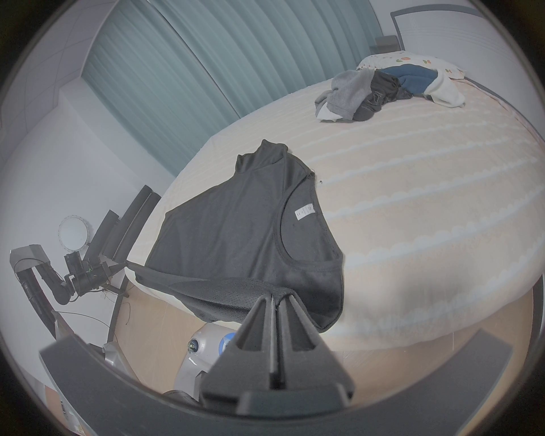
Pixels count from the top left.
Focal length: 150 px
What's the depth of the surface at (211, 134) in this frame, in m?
It's about 1.596 m away.

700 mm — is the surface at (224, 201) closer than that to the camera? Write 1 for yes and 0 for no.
1

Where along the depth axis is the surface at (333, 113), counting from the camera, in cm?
The surface at (333, 113) sits about 34.1 cm away.

